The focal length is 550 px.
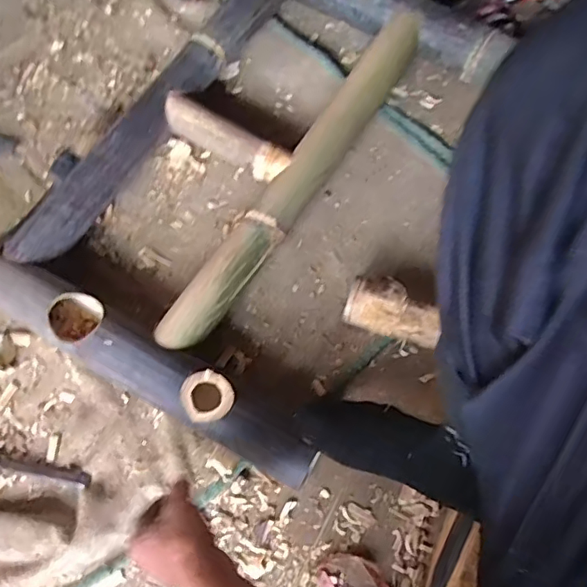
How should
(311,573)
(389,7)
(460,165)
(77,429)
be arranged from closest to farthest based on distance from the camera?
1. (460,165)
2. (311,573)
3. (77,429)
4. (389,7)

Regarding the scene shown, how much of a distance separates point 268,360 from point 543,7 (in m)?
0.705

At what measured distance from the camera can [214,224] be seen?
2.565 ft

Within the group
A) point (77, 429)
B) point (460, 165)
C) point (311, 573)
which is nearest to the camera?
point (460, 165)

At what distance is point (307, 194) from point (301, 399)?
28.4 centimetres

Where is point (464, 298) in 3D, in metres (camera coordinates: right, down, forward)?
(0.095, 0.005, 0.307)

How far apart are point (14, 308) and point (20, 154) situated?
11.24 inches

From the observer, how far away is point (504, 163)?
25.1 cm

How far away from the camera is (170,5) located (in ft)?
3.042

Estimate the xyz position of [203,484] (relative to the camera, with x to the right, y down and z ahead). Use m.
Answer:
(-0.107, 0.230, 0.632)

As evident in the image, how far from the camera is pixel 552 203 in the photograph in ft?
0.728

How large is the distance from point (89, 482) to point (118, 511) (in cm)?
5.1

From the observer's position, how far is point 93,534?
592 mm

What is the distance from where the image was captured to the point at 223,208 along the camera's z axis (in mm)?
791

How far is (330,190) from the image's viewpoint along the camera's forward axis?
80.1cm

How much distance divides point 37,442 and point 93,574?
0.565 ft

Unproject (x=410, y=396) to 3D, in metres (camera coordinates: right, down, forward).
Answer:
(0.146, 0.131, 0.674)

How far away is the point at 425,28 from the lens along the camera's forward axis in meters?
0.836

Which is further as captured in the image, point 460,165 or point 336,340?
point 336,340

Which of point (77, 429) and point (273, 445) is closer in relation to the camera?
point (273, 445)

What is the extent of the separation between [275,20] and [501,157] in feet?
2.517

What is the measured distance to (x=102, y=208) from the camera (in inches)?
29.30
